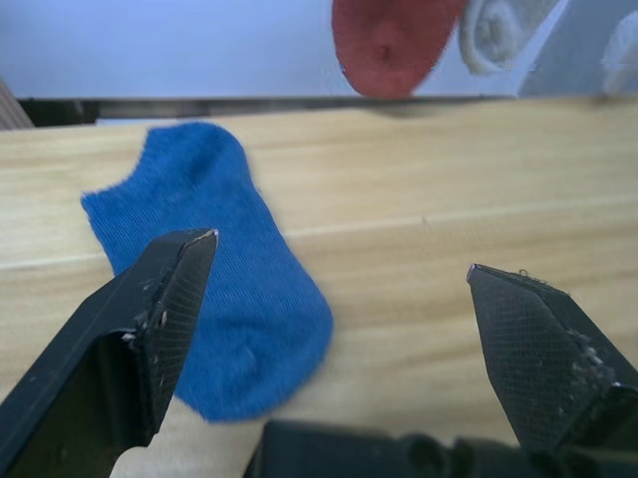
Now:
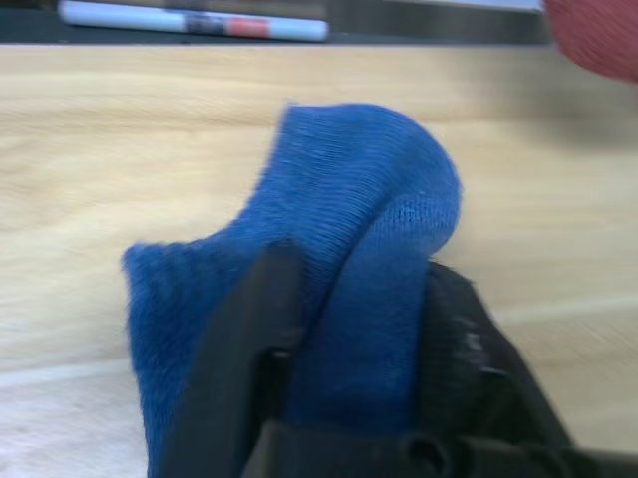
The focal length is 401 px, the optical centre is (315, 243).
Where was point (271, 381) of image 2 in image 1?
on the gripper
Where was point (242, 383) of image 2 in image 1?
on the gripper
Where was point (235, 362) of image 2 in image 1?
on the gripper
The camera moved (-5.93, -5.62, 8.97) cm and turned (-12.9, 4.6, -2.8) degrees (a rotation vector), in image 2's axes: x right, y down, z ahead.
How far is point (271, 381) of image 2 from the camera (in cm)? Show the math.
In image 1: it moves with the camera, so can't triangulate
Estimated depth ≈ 6.3 cm
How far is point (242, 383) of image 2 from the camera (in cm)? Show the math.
In image 1: it moves with the camera, so can't triangulate
Estimated depth ≈ 5.9 cm
